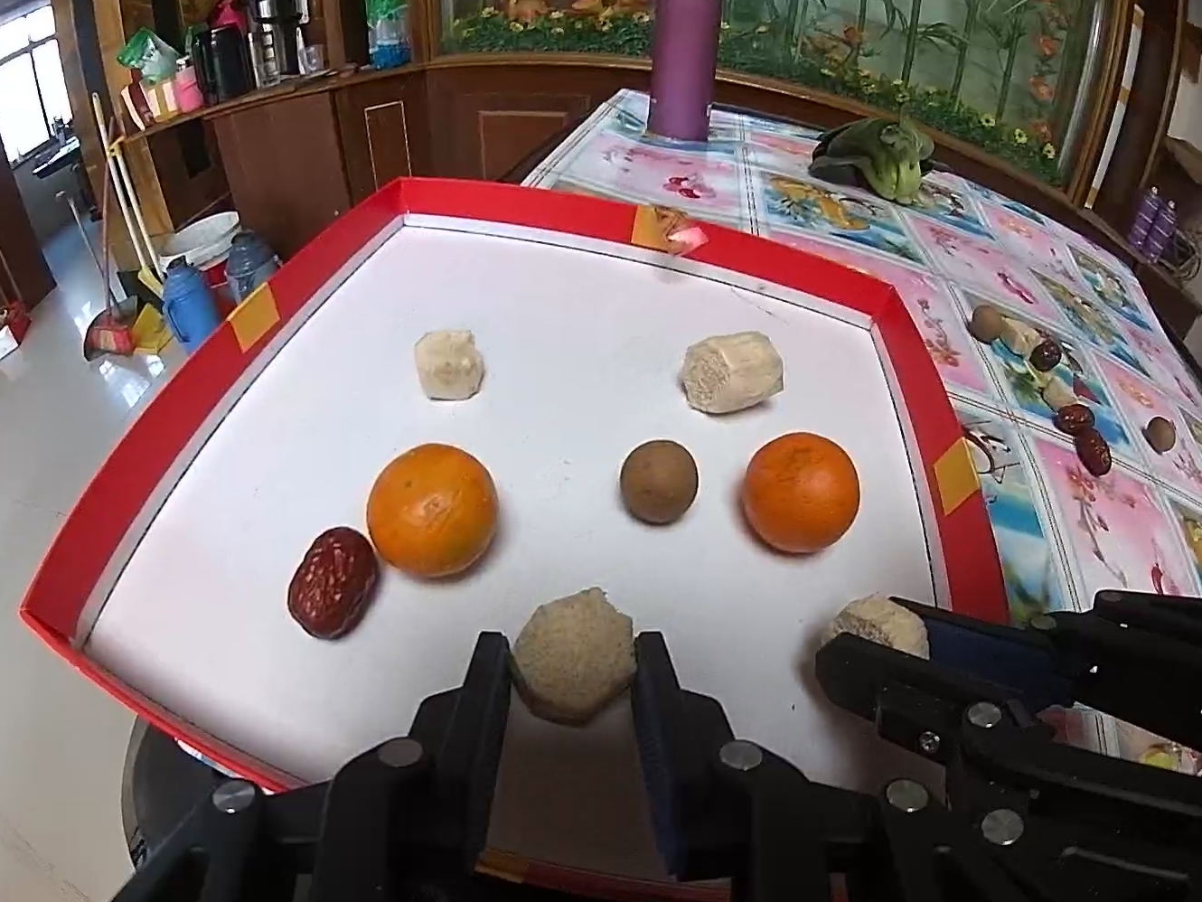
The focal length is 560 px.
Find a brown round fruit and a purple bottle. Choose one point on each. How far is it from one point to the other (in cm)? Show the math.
Brown round fruit: pixel (660, 473), depth ≈ 14.2 cm
Purple bottle: pixel (674, 69), depth ≈ 39.3 cm
Offset in the image plane ≈ 41.4 cm
Depth offset = 39.3 - 14.2 = 25.1 cm
Straight-line distance = sqrt(offset in the image plane^2 + depth offset^2) = sqrt(41.4^2 + 25.1^2) = 48.4 cm
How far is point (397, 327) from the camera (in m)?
0.205
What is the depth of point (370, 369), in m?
0.189
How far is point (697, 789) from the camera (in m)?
0.073
